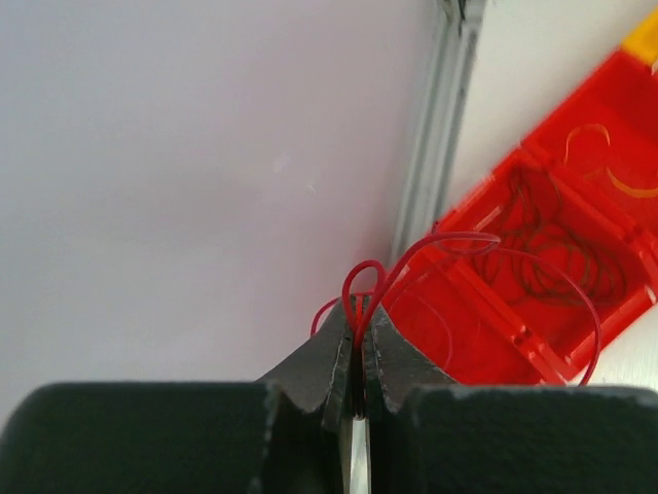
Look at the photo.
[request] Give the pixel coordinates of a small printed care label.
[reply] not in this picture
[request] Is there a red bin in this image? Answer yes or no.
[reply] yes
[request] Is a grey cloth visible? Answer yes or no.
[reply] no
